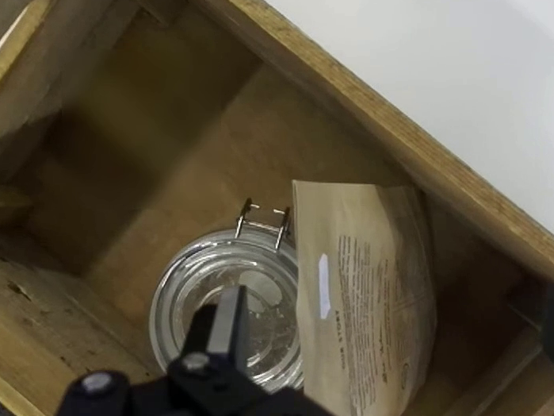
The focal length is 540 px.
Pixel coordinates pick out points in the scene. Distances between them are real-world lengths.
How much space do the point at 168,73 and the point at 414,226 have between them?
19.9 cm

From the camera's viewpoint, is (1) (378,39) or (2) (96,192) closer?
(1) (378,39)

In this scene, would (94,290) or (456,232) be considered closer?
(456,232)

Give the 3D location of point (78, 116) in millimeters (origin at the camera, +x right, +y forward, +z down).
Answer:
(-139, 387, -64)

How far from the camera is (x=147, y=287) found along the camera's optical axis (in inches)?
15.14

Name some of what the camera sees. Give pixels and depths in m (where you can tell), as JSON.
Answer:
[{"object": "glass jar", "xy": [269, 292]}, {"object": "brown paper packet", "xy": [361, 291], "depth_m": 0.239}, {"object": "wooden box", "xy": [341, 78], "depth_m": 0.229}]

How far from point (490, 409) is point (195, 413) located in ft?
0.869

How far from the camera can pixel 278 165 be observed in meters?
0.370

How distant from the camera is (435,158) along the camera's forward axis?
0.738 ft

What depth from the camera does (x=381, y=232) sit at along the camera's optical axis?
251 mm

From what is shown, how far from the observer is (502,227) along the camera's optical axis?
230 mm

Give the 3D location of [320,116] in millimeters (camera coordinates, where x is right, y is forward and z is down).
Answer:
(29, 366, -61)

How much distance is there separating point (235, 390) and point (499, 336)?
11.83 inches

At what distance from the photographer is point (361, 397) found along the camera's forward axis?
0.232 metres

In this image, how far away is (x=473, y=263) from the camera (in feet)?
1.168

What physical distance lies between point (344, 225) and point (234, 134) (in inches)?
6.71

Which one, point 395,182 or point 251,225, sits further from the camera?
point 395,182

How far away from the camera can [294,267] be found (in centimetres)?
27.5
